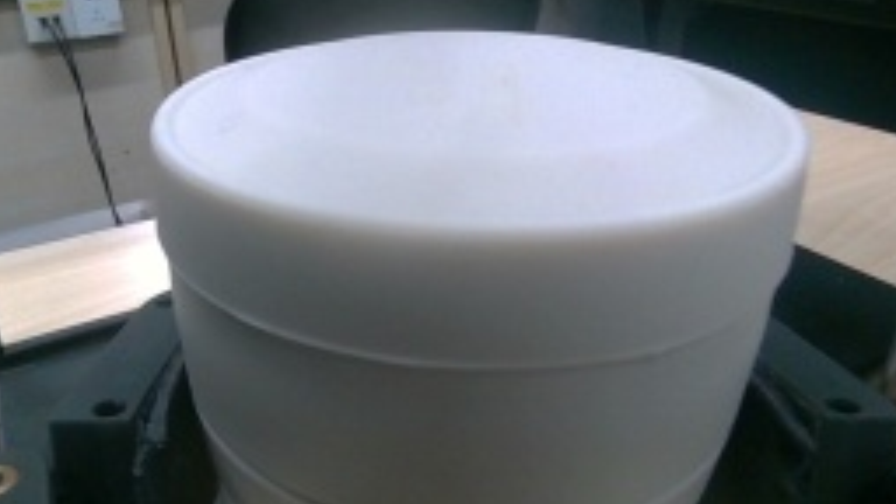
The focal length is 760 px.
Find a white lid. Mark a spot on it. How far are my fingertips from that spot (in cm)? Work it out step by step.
Where the fingertips would meet: pixel (432, 336), depth ≈ 11.4 cm
White lid: pixel (442, 180), depth ≈ 5.7 cm
Ahead = object depth − fingertip depth = 5.7 − 11.4 = -5.7 cm
Right of the fingertips ≈ -0.4 cm
Down from the fingertips ≈ -1.5 cm
Total distance = √(ahead² + right² + down²) = √((-5.7)² + (-0.4)² + (-1.5)²) = 5.9 cm
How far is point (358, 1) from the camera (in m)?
1.199
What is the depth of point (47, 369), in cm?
41.8
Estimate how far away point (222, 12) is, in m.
1.790
